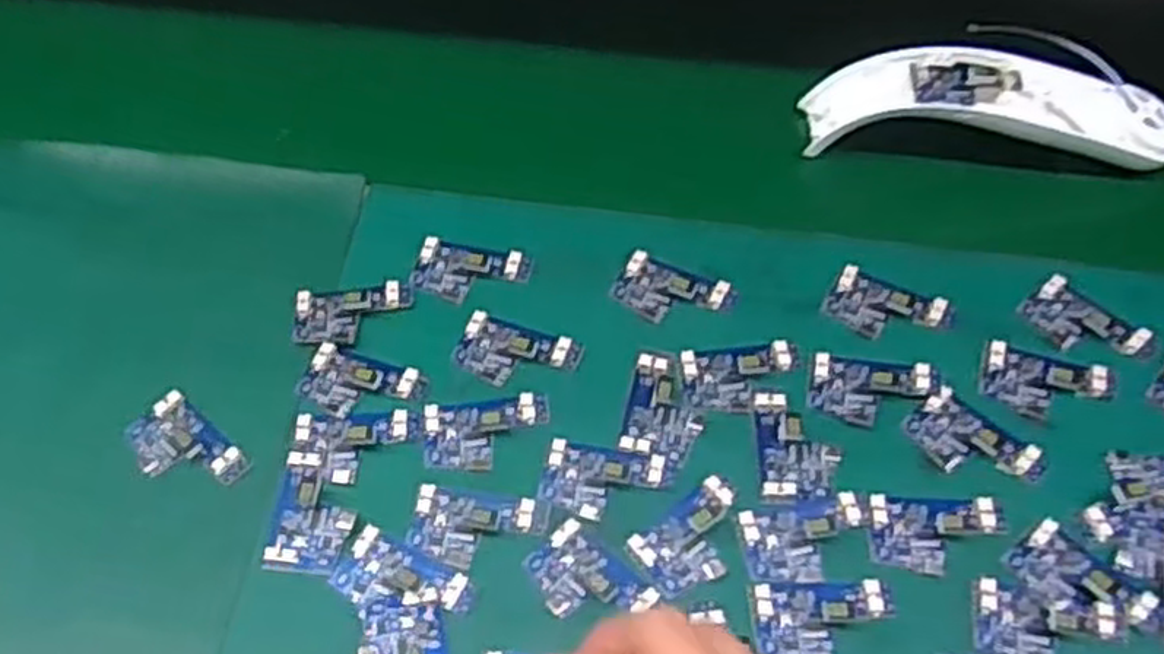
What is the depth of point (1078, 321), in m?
0.492
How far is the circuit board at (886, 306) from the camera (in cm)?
50.4
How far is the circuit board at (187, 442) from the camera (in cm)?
47.3
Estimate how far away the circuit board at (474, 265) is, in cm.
52.6
